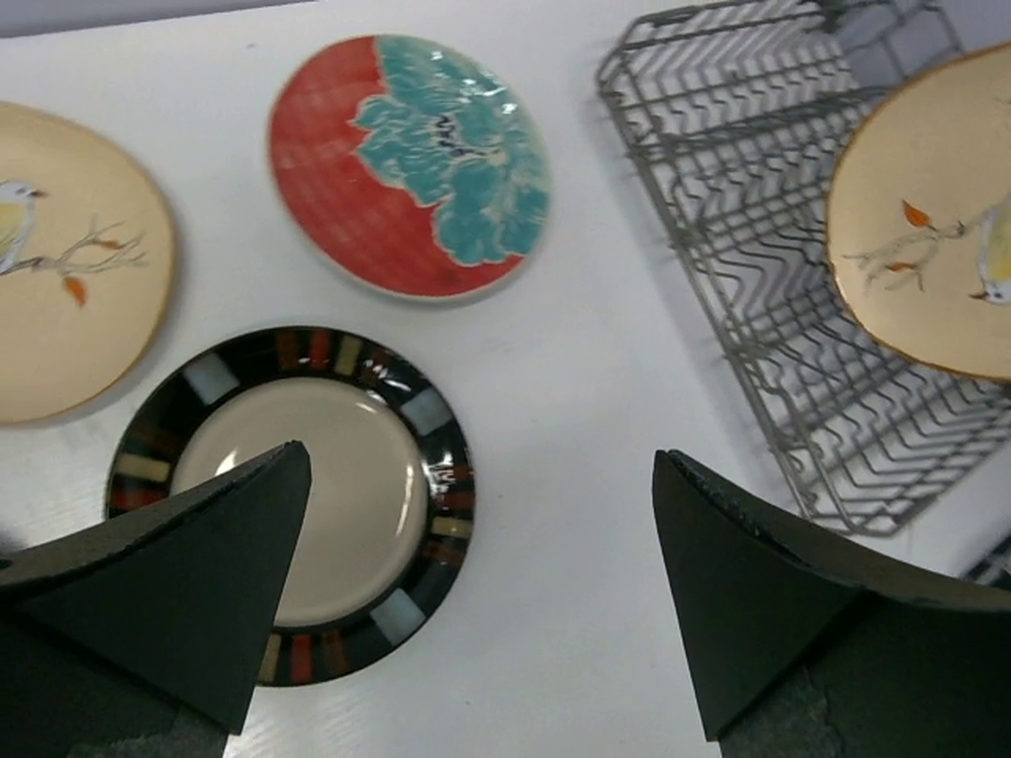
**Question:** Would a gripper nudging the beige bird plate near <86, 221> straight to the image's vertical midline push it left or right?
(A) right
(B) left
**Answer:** A

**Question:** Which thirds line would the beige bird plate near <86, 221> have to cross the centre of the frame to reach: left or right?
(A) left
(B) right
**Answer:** B

